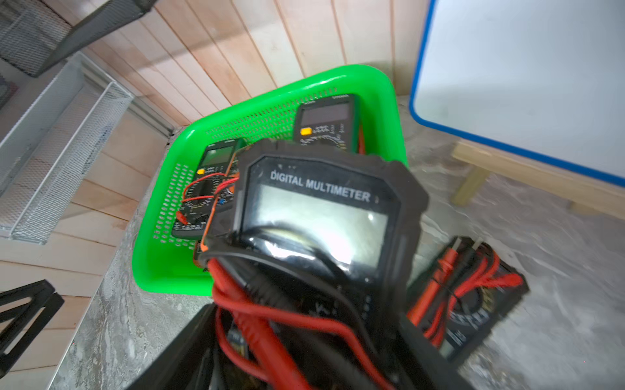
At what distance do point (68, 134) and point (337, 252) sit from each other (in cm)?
65.1

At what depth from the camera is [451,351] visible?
19.1 cm

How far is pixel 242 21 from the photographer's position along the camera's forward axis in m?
0.351

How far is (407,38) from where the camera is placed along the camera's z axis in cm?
30.2

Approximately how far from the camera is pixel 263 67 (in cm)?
41.7

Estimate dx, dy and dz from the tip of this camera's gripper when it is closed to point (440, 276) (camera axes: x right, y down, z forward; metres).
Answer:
(0.139, 0.027, 0.121)

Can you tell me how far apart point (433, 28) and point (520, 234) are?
210mm

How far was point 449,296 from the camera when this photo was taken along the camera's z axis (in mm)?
204

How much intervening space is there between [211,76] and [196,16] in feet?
0.378

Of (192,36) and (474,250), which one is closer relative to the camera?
(474,250)

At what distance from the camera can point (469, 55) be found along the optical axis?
185 millimetres

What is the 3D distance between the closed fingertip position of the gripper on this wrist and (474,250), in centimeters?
20.5

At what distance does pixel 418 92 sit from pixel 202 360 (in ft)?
0.864

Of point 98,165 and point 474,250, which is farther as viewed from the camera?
point 98,165

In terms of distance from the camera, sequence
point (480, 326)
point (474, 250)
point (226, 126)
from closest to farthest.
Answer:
point (480, 326), point (474, 250), point (226, 126)

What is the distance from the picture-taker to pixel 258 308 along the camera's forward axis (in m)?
0.071

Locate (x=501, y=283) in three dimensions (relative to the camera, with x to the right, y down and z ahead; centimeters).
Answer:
(17.5, 7.4, 19.0)

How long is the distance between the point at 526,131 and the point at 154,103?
2.384ft

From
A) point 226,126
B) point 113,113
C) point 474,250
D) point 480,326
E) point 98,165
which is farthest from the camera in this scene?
point 98,165

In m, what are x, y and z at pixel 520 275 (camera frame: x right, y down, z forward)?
(0.193, 0.068, 0.192)

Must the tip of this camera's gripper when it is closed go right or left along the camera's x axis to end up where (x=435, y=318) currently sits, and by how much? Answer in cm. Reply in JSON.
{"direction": "right", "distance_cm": 12.6}

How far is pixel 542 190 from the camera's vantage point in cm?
23.1

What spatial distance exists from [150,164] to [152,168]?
1.2cm

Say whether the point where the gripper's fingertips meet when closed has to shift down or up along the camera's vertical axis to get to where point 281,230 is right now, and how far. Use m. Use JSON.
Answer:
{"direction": "up", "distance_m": 0.037}

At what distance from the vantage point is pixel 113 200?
1.816ft

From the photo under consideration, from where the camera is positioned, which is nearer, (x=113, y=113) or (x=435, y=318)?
(x=435, y=318)

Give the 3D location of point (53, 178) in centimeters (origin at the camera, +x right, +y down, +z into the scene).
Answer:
(-46.0, -2.4, 40.5)
